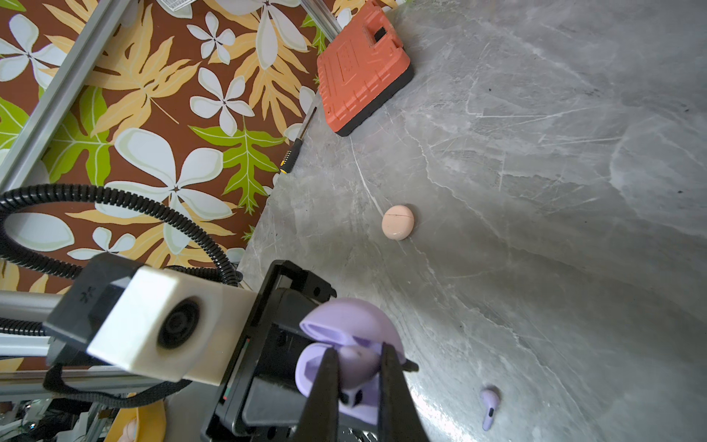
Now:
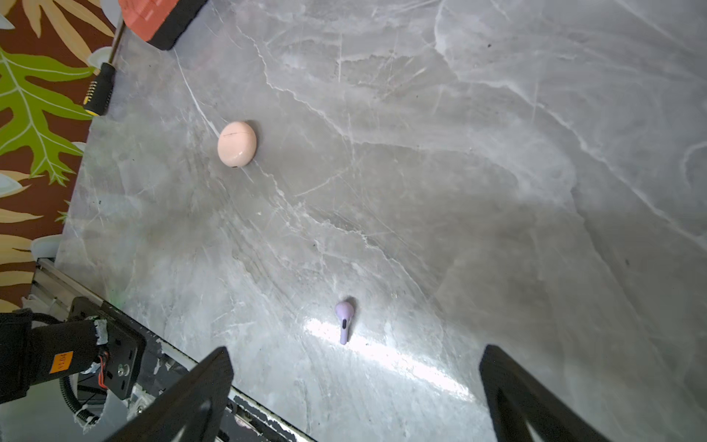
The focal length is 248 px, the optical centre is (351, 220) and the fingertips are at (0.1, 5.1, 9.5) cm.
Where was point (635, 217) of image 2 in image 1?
out of view
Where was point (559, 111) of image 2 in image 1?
out of view
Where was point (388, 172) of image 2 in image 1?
[547, 283]
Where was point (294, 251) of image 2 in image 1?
[439, 325]
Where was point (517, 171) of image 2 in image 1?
out of view
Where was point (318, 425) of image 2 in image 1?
out of view
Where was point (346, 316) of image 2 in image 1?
[493, 406]
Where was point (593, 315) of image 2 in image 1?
out of view
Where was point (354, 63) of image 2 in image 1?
[516, 178]
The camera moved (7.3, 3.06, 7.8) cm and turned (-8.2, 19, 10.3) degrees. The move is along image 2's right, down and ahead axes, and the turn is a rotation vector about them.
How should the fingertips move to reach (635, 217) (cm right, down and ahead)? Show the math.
In image 1: out of view, so can't triangulate
Depth by eye ≈ 14.8 cm
Right of the camera = (x - centre x) × depth / focal length = (635 - 351) × 14.8 / 248 = 16.9 cm
Down from the camera = (y - centre y) × depth / focal length = (217 - 220) × 14.8 / 248 = -0.2 cm
From the fingertips = (right, down, depth) - fingertips = (16.9, -0.2, 14.8) - (0.1, 5.1, 9.5) = (16.8, -5.3, 5.3) cm
Between the fingers? no
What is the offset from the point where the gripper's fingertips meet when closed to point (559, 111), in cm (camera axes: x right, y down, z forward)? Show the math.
In image 1: out of view, so can't triangulate
Depth by eye ≈ 17.2 cm
Right of the camera ≈ 14.4 cm
Down from the camera ≈ -7.0 cm
From the fingertips = (right, down, depth) - fingertips = (14.4, -7.0, 17.2) - (0.1, 5.1, 9.5) = (14.3, -12.1, 7.7) cm
Between the fingers? no
